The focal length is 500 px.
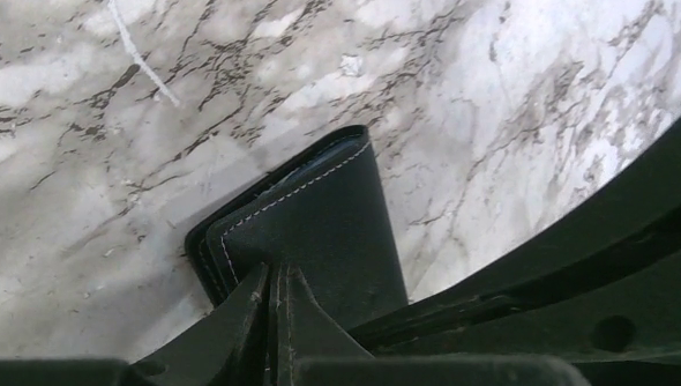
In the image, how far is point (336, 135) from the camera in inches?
7.35

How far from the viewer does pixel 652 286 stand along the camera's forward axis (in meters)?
0.110

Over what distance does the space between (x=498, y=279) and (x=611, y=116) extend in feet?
0.980

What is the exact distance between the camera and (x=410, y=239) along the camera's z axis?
234 millimetres

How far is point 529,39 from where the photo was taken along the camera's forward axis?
278 mm

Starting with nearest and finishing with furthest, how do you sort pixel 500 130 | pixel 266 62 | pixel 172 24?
pixel 172 24
pixel 266 62
pixel 500 130

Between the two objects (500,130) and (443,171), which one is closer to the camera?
(443,171)

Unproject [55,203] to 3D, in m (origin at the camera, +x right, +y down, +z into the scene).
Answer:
(-0.073, 0.003, 0.122)

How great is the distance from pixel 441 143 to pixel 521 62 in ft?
0.253

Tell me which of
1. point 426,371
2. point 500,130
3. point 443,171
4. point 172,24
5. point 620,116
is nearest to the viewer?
point 426,371

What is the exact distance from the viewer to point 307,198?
16.1 cm

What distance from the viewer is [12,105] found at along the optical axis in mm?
111

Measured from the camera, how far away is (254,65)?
0.158m

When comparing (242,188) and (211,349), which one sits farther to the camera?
(242,188)

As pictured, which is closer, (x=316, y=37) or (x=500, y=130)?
(x=316, y=37)

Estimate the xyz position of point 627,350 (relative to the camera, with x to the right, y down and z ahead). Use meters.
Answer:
(0.060, 0.033, 0.109)

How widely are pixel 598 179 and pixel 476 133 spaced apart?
0.602 ft

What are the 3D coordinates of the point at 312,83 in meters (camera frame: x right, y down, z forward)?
(-0.010, -0.038, 0.176)

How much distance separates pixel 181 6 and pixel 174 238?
0.219 ft

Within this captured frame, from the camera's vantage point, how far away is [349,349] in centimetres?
8.3

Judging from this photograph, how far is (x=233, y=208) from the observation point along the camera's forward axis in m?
0.159

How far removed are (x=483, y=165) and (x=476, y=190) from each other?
0.52 inches

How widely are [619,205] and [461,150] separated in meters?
0.128
